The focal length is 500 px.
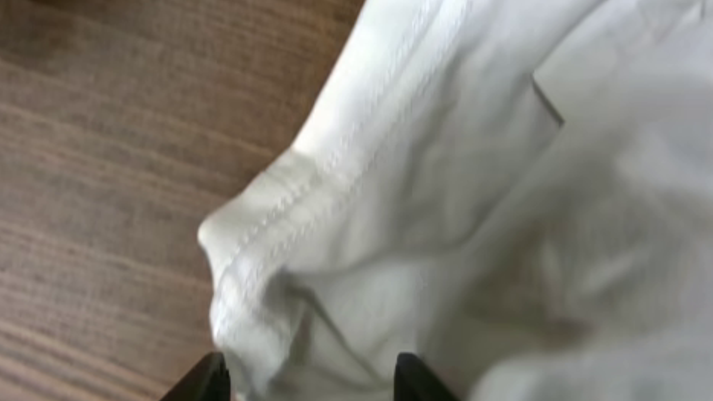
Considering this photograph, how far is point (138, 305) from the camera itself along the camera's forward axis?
11.9 centimetres

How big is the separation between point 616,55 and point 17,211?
142mm

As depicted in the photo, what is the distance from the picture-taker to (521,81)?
11.4 centimetres

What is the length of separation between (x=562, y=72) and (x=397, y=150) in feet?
0.132

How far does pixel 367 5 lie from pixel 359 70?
1.4cm

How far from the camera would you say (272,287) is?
0.387 ft

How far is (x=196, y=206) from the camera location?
11.4 cm

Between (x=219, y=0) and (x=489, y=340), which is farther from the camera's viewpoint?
(x=489, y=340)

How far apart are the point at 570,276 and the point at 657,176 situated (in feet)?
0.100

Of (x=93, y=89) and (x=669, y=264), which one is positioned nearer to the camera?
(x=93, y=89)

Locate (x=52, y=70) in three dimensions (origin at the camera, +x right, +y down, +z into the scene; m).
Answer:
(-0.067, -0.029, 0.104)

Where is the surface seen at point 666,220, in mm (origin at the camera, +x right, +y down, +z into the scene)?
(74, 5, 124)

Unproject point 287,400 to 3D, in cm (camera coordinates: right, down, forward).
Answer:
(-1.8, 5.1, 12.4)

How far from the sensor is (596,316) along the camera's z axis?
128mm

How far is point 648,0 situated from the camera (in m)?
0.111

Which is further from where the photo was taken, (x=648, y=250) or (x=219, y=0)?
(x=648, y=250)

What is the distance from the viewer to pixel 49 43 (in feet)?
0.337

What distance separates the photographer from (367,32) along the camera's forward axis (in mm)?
107

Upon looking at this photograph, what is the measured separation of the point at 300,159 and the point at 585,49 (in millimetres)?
68

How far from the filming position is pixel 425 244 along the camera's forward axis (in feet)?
0.395

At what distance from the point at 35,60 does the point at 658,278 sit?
0.155 meters
